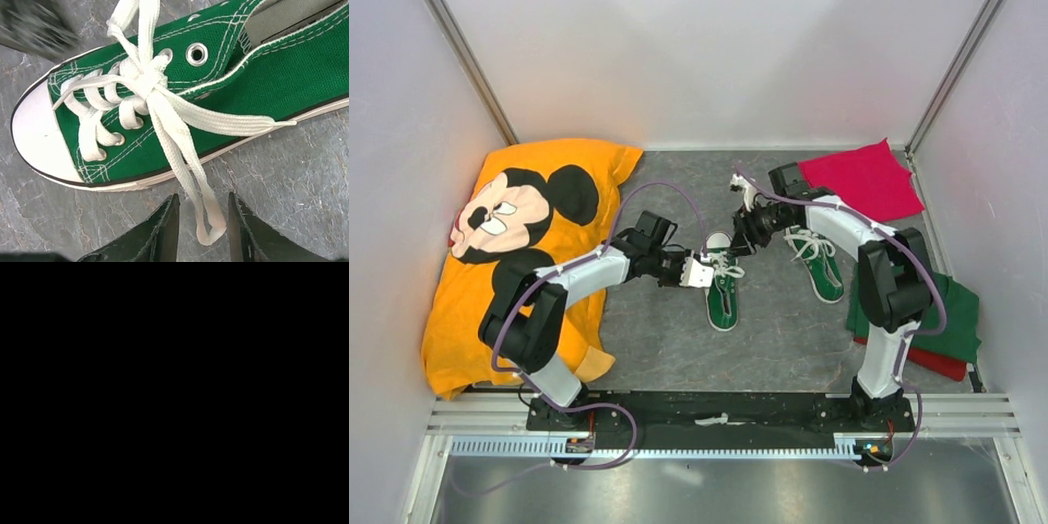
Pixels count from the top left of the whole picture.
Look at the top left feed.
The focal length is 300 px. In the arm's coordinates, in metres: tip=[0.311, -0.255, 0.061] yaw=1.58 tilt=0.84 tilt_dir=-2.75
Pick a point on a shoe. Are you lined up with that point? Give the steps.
Shoe: pixel (302, 64)
Spot straight below the gripper: (204, 200)
Error right in the picture ≈ 0.045 m
Error up in the picture ≈ 0.065 m
Picture right, in the arm's axes = (cos(yaw), sin(yaw)) = (cos(1.58), sin(1.58)) = (-0.009, 1.000)
Picture up, in the arm's axes = (-sin(yaw), cos(yaw)) = (-1.000, -0.009)
Move = error right * picture right + error up * picture up = 0.045 * (-0.009, 1.000) + 0.065 * (-1.000, -0.009) = (-0.065, 0.044) m
Target = tip + move = (0.311, -0.255) + (-0.065, 0.044) = (0.246, -0.211) m
Length of the move = sqrt((-0.065)^2 + 0.044^2) = 0.078 m
Lined up (within 0.02 m)? 0.078 >= 0.02, so no
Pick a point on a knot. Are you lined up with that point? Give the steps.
Knot: pixel (145, 74)
Spot straight below the gripper: (204, 200)
Error right in the picture ≈ -0.015 m
Error up in the picture ≈ 0.059 m
Picture right, in the arm's axes = (cos(yaw), sin(yaw)) = (cos(1.58), sin(1.58)) = (-0.009, 1.000)
Picture up, in the arm's axes = (-sin(yaw), cos(yaw)) = (-1.000, -0.009)
Move = error right * picture right + error up * picture up = -0.015 * (-0.009, 1.000) + 0.059 * (-1.000, -0.009) = (-0.059, -0.016) m
Target = tip + move = (0.311, -0.255) + (-0.059, -0.016) = (0.252, -0.271) m
Length of the move = sqrt((-0.059)^2 + (-0.016)^2) = 0.061 m
Lined up (within 0.02 m)? 0.061 >= 0.02, so no
